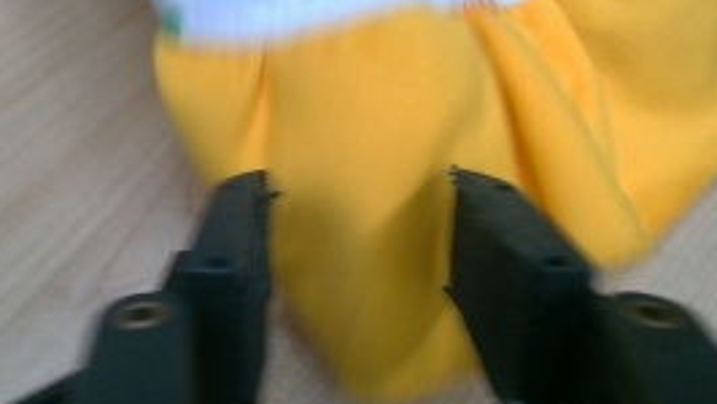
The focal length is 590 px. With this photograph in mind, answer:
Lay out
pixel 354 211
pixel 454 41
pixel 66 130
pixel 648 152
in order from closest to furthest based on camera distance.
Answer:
pixel 354 211 → pixel 454 41 → pixel 66 130 → pixel 648 152

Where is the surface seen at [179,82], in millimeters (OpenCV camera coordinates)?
(-38, -26, 121)

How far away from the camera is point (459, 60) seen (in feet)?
0.402

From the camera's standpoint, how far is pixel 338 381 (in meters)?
0.130

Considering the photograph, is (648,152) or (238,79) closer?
(238,79)

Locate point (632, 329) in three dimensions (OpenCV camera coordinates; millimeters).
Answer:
(30, 14, 68)

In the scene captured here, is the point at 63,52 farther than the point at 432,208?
Yes

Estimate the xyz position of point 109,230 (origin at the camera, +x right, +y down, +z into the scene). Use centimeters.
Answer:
(-6.0, 0.7, 13.7)

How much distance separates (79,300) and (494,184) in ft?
0.311

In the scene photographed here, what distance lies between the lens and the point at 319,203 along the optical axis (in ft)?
0.351

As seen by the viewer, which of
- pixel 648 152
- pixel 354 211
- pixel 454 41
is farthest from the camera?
pixel 648 152

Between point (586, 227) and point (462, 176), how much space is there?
3.9cm

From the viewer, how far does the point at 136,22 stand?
0.537 ft

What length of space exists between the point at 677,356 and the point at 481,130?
6.6 centimetres

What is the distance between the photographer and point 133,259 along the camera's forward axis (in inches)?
5.31

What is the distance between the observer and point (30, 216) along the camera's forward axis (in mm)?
135

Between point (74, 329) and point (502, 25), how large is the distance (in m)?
0.125

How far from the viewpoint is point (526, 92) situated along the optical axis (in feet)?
0.444

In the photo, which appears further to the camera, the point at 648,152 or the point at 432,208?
the point at 648,152

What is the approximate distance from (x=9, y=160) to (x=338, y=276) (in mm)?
95

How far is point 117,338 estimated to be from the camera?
0.063m

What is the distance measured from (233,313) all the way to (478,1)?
119 millimetres

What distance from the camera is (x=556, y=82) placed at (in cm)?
14.1
